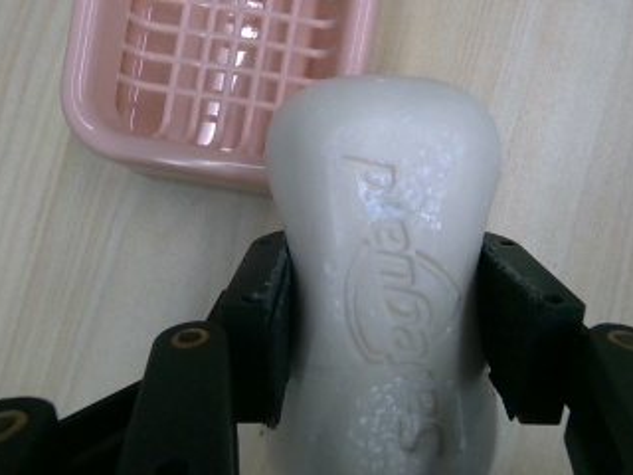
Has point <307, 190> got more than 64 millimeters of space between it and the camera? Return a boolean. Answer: True
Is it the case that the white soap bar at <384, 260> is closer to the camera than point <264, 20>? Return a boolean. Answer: True
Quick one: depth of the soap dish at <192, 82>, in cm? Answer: 14.1
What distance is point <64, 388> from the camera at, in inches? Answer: 6.2
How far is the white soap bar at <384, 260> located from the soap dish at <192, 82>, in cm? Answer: 9.9
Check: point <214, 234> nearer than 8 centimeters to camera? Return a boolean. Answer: False
